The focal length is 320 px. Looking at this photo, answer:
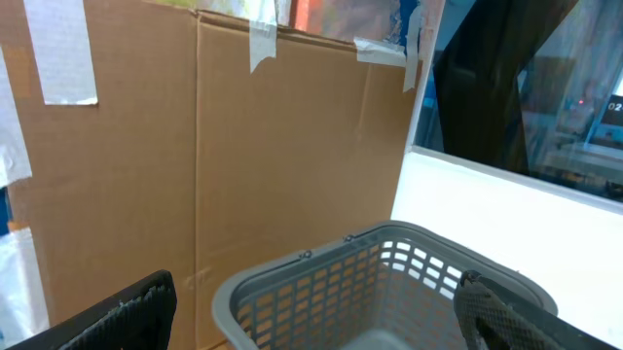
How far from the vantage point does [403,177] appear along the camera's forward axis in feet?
3.009

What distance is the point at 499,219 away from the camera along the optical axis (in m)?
0.756

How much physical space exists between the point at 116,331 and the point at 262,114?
1.567 feet

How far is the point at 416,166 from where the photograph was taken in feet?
2.921

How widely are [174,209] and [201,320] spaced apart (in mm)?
232

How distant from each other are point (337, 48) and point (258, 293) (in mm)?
448

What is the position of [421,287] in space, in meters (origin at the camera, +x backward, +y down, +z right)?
(-0.606, 0.216, 0.207)

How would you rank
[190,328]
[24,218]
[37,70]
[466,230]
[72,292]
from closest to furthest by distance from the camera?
[37,70], [24,218], [72,292], [190,328], [466,230]

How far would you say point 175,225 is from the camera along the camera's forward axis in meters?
0.480

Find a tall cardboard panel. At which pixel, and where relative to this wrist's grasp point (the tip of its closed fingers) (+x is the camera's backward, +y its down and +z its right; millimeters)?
(243, 166), offset (-438, -48, -117)

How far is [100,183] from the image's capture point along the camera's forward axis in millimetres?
395

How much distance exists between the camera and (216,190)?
510 mm

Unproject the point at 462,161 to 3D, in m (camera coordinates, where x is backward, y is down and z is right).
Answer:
(-0.813, -0.035, 0.385)

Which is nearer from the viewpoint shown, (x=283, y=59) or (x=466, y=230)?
(x=283, y=59)

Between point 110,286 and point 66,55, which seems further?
point 110,286

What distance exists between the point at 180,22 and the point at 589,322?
91.8 centimetres

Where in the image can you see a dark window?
[506,87]

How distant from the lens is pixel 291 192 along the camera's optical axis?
627 mm

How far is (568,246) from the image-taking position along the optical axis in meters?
0.664
